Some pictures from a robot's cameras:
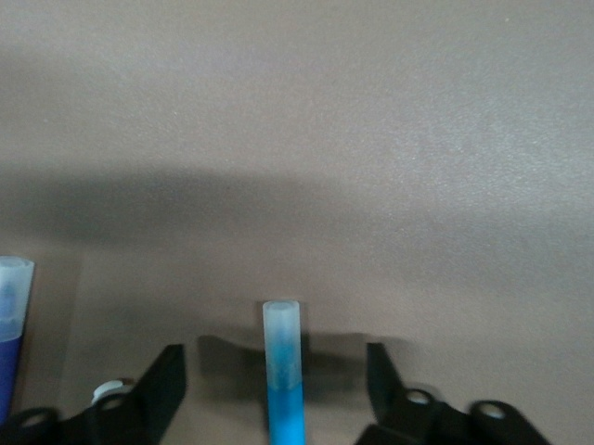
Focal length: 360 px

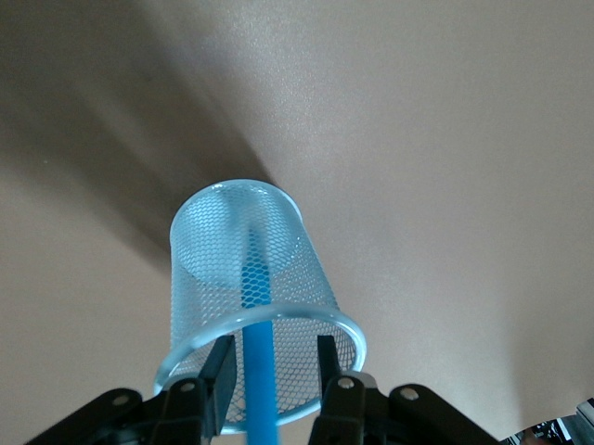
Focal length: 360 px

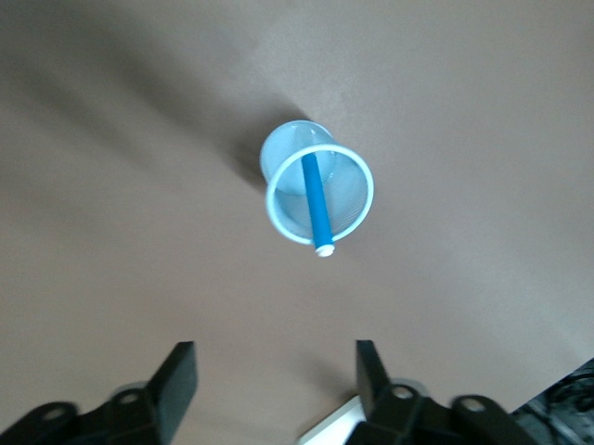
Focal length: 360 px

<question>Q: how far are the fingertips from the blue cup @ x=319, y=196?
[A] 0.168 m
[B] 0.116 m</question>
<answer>[A] 0.168 m</answer>
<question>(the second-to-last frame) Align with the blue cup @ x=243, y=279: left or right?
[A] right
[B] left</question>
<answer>[B] left</answer>
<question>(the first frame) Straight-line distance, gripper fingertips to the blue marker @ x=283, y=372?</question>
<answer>0.021 m</answer>
